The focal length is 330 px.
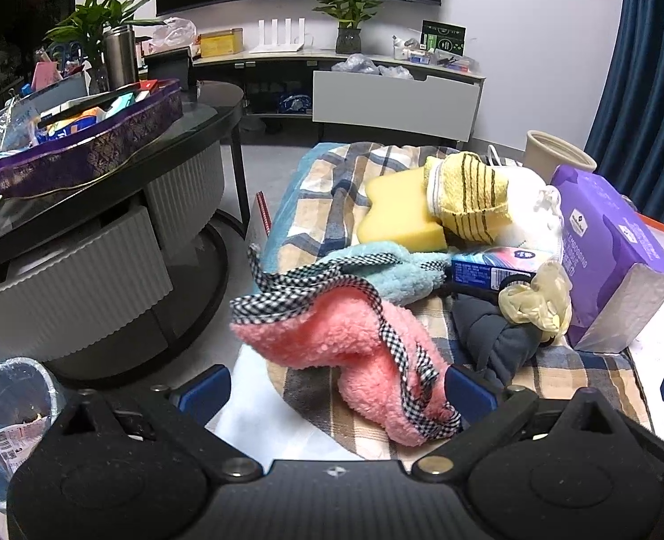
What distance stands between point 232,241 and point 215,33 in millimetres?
1163

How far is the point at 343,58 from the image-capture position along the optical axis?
1.097 m

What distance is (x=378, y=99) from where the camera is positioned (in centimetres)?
111.3

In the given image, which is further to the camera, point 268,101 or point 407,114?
point 268,101

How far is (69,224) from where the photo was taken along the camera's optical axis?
1.032 feet

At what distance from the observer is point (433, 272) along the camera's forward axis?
21.4 cm

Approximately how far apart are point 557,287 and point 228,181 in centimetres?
131.0

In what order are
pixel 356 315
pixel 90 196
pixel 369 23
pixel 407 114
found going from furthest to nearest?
pixel 369 23 → pixel 407 114 → pixel 90 196 → pixel 356 315

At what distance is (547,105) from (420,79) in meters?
0.839

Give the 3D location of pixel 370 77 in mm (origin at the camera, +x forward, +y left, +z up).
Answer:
(1058, -136, 708)

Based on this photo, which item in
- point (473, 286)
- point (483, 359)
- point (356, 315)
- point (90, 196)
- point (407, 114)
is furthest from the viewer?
point (407, 114)

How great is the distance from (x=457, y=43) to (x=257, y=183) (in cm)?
110.8

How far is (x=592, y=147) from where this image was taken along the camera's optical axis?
3.991 feet

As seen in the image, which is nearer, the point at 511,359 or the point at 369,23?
the point at 511,359

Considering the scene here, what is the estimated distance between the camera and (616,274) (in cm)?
15.3

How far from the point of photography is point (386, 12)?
1213 millimetres

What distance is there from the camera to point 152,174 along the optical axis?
376 mm

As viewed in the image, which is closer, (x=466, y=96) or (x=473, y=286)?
(x=473, y=286)

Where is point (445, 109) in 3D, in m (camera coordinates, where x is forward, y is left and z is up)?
(1.082, -0.419, 0.605)

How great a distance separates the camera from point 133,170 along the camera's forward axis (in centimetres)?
34.8

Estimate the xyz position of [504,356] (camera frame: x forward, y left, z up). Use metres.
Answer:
(0.162, -0.096, -0.047)

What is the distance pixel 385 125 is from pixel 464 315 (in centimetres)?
116.1

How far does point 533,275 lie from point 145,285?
18.21 inches
